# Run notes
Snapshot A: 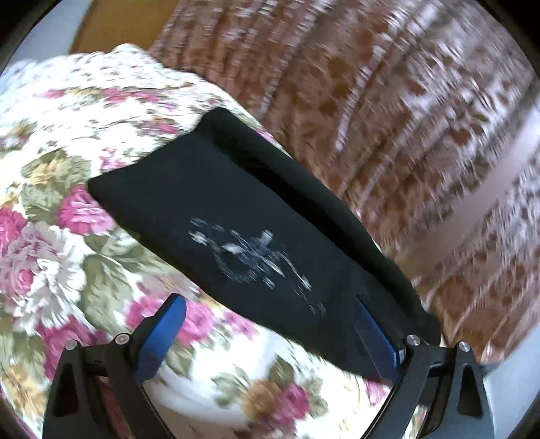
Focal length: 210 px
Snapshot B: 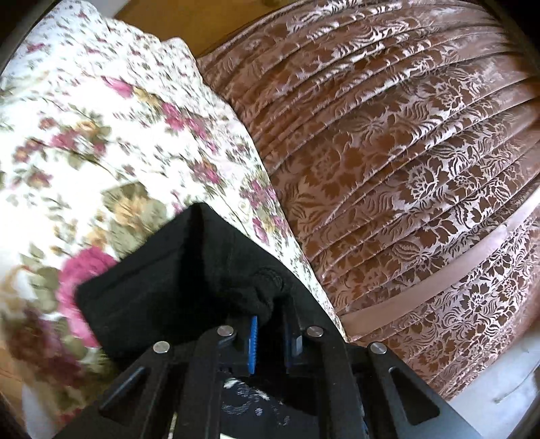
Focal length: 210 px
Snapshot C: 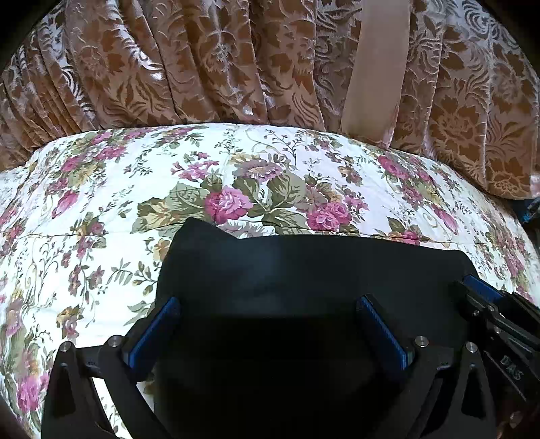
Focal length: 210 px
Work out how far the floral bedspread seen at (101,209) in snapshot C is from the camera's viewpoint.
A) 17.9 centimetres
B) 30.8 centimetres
A
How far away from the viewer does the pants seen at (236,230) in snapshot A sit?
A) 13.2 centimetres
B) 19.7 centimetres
B
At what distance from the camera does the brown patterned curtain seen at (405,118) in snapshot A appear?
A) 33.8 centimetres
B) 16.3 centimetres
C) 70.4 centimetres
A
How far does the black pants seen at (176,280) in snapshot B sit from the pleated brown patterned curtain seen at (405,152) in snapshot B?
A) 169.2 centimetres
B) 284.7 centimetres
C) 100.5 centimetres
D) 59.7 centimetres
D
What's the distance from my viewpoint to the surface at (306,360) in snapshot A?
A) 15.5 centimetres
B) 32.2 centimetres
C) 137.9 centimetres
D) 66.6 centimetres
A
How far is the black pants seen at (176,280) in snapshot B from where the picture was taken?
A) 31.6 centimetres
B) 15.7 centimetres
B
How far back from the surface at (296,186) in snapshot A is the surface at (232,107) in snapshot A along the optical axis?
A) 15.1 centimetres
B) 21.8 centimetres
A
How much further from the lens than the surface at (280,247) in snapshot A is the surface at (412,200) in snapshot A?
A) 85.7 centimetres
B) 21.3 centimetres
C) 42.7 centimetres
B
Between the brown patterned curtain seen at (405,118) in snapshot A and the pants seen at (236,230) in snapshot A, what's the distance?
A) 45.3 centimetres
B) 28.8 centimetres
A
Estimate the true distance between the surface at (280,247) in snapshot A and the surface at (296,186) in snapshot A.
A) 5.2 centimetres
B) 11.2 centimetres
B
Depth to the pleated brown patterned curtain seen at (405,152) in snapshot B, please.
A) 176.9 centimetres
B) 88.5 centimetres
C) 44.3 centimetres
C
